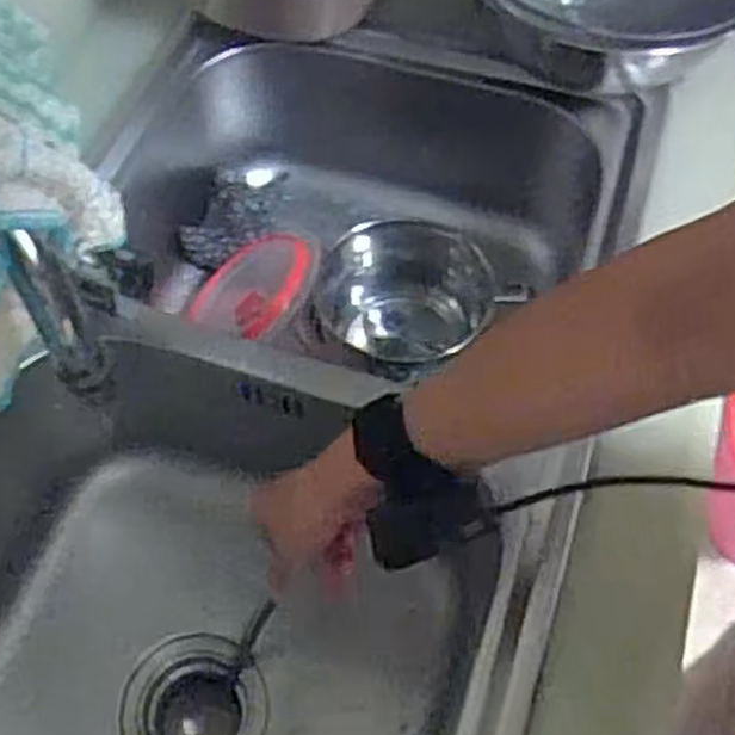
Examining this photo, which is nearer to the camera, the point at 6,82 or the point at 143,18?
the point at 6,82

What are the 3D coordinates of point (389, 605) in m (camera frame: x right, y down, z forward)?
(0.016, 0.183, 0.753)

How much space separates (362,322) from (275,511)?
0.273 meters

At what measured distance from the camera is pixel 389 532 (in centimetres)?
54.4

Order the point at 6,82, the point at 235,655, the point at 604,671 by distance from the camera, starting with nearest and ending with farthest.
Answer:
the point at 6,82 < the point at 604,671 < the point at 235,655

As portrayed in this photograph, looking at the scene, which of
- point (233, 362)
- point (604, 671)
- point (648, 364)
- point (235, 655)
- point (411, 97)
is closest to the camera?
point (648, 364)

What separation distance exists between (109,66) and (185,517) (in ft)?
1.323

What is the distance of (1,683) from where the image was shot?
724 mm

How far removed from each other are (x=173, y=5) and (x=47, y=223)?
1.757 feet

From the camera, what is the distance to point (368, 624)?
0.752 meters

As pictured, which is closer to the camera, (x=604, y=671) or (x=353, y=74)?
(x=604, y=671)

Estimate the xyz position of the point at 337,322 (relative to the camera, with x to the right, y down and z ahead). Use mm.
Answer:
(-28, -41, 857)

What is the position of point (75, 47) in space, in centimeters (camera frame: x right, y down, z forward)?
(-25.5, -28.0, 80.5)

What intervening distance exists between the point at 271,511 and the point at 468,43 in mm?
426

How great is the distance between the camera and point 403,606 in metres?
0.752

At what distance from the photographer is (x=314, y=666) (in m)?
0.745

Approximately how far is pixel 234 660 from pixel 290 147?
18.17 inches

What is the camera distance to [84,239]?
39.1cm

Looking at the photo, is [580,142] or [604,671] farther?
[580,142]

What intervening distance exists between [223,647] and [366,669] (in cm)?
11.3

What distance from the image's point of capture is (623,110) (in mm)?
761

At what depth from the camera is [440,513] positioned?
1.773 feet

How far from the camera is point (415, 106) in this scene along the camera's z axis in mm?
850
